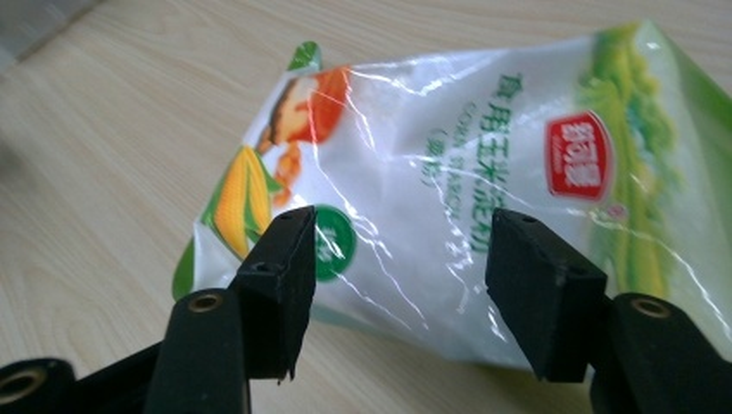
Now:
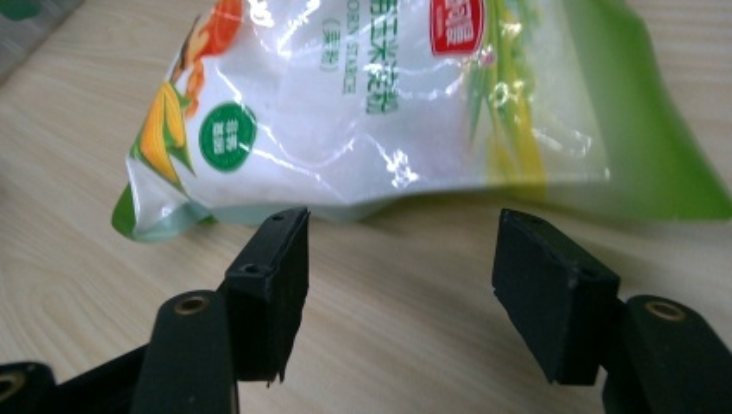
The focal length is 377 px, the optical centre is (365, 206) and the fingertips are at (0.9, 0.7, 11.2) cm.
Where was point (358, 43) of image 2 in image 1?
[463, 158]
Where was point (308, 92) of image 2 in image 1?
[410, 207]
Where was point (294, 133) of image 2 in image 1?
[395, 258]
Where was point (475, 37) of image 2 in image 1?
[601, 184]
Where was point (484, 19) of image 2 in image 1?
[612, 167]
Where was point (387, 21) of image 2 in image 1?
[497, 140]
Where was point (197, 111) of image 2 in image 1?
[289, 202]
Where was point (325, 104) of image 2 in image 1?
[427, 226]
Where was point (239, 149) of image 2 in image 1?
[335, 260]
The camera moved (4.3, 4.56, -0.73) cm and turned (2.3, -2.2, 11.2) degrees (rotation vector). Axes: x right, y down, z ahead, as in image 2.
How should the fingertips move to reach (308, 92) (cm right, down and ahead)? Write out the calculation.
Same point in image 1: (410, 207)
Lens distortion: small
Without the rotation = (410, 207) rotated by (-2.3, 2.2, -11.2) degrees = (426, 212)
Parallax in y = 212 − 92 = 120 px
Pixels from centre = 212 − 206 = 6 px
Depth = (focal length × move down − pixels from centre × move ahead) / parallax = (377 × 4.56 − 6 × (-0.73)) / 120 = (1719.12 − (-4.38)) / 120 = 1723.5 / 120 = 14.4 cm
Right of the camera = (x − centre x) × depth / focal length = (308 − 365) × 14.4 / 377 = -2.2 cm
Down from the camera = (y − centre y) × depth / focal length = (92 − 206) × 14.4 / 377 = -4.4 cm
Offset = (right, down, depth) − fingertips = (-2.2, -4.4, 14.4) − (0.9, 0.7, 11.2) = (-3.1, -5.1, 3.2) cm
Would the fingertips close on that exact spot? no
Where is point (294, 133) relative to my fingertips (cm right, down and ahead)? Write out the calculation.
Same point in image 1: (395, 258)
Lens distortion: small
Without the rotation = (395, 258) rotated by (-2.3, 2.2, -11.2) degrees = (421, 265)
Parallax in y = 265 − 133 = 132 px
Pixels from centre = 265 − 206 = 59 px
Depth = (focal length × move down − pixels from centre × move ahead) / parallax = (377 × 4.56 − 59 × (-0.73)) / 132 = (1719.12 − (-43.07)) / 132 = 1762.19 / 132 = 13.3 cm
Right of the camera = (x − centre x) × depth / focal length = (294 − 365) × 13.3 / 377 = -2.5 cm
Down from the camera = (y − centre y) × depth / focal length = (133 − 206) × 13.3 / 377 = -2.6 cm
Offset = (right, down, depth) − fingertips = (-2.5, -2.6, 13.3) − (0.9, 0.7, 11.2) = (-3.4, -3.3, 2.1) cm
Would the fingertips close on that exact spot? no
